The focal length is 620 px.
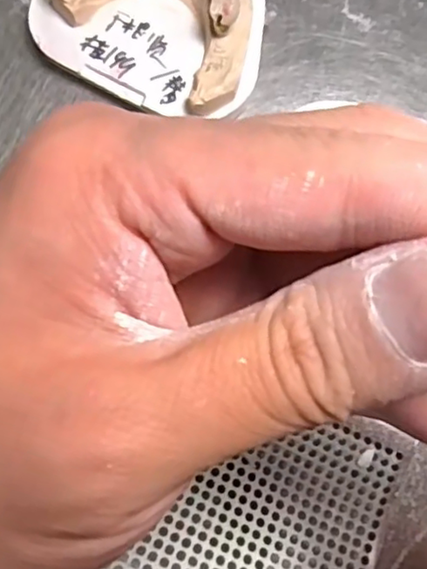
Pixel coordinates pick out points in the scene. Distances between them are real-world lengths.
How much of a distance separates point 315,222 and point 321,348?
1.8 centimetres

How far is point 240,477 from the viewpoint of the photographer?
189mm

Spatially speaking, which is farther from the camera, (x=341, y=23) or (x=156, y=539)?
(x=341, y=23)

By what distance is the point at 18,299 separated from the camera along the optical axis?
0.301ft

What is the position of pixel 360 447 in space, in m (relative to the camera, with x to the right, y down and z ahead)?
(0.045, 0.050, 0.194)

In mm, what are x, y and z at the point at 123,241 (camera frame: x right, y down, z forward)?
(-13, -6, 91)

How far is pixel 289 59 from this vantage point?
215 mm

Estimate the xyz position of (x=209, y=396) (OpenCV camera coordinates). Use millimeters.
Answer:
(-1, 15, 87)

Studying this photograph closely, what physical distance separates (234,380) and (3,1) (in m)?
0.192

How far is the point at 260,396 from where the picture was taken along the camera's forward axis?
8.8 centimetres

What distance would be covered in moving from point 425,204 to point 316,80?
14.8 centimetres

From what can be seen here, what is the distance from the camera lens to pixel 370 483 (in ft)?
0.632

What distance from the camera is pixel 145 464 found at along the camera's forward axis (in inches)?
3.41

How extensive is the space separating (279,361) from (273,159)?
0.028 m

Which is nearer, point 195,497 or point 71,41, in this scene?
point 195,497

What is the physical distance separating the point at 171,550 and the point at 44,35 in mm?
167

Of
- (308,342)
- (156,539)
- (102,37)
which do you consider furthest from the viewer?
(102,37)

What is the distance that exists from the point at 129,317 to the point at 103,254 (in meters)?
0.011

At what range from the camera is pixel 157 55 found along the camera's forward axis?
206mm

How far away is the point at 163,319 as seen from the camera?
10.0 centimetres

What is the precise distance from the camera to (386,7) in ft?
0.716

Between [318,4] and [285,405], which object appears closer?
[285,405]

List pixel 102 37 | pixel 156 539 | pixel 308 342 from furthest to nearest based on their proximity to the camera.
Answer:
1. pixel 102 37
2. pixel 156 539
3. pixel 308 342
